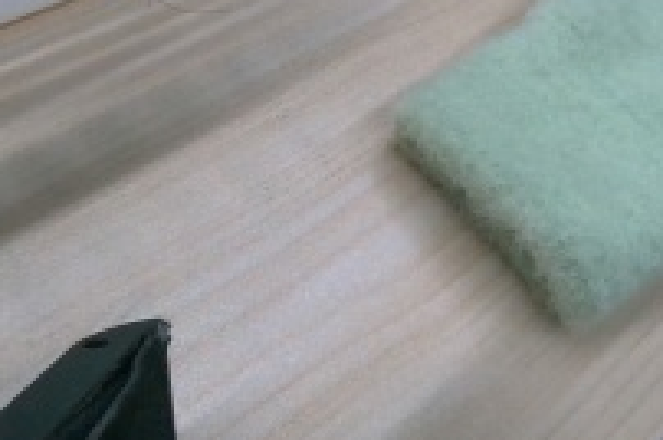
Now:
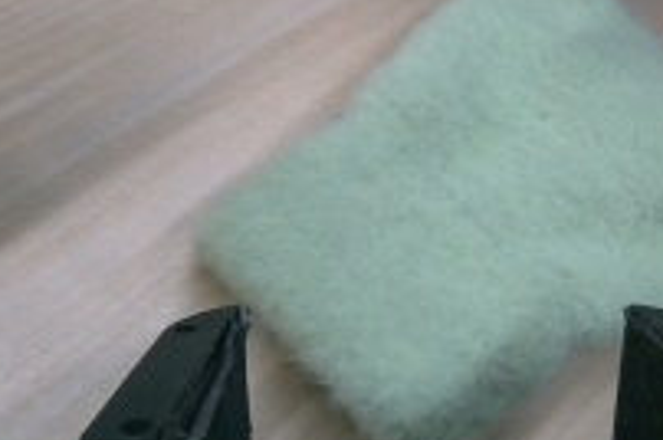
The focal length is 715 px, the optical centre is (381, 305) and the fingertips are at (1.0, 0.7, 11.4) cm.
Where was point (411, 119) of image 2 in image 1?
[579, 31]
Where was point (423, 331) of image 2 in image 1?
[594, 190]
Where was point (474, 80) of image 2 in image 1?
[629, 7]
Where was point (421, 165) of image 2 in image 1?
[587, 69]
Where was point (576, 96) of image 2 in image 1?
out of view
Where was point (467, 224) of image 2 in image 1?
[627, 117]
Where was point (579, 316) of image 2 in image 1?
out of view
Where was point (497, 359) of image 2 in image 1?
[655, 219]
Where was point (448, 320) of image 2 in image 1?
[614, 184]
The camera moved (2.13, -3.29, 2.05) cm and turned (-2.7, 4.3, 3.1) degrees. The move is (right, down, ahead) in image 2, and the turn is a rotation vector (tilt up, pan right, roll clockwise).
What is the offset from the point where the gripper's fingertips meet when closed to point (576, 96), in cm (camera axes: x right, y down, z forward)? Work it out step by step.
Same point in image 1: out of view, so can't triangulate
Estimated depth ≈ 15.5 cm
Right of the camera = (x − centre x) × depth / focal length = (576 − 381) × 15.5 / 715 = 4.2 cm
Down from the camera = (y − centre y) × depth / focal length = (96 − 305) × 15.5 / 715 = -4.5 cm
Offset = (right, down, depth) − fingertips = (4.2, -4.5, 15.5) − (1.0, 0.7, 11.4) = (3.2, -5.2, 4.1) cm
Between the fingers? no
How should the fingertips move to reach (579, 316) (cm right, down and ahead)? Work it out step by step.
Same point in image 1: out of view, so can't triangulate
Estimated depth ≈ 13.7 cm
Right of the camera = (x − centre x) × depth / focal length = (579 − 381) × 13.7 / 715 = 3.8 cm
Down from the camera = (y − centre y) × depth / focal length = (316 − 305) × 13.7 / 715 = 0.2 cm
Offset = (right, down, depth) − fingertips = (3.8, 0.2, 13.7) − (1.0, 0.7, 11.4) = (2.8, -0.5, 2.3) cm
Between the fingers? no
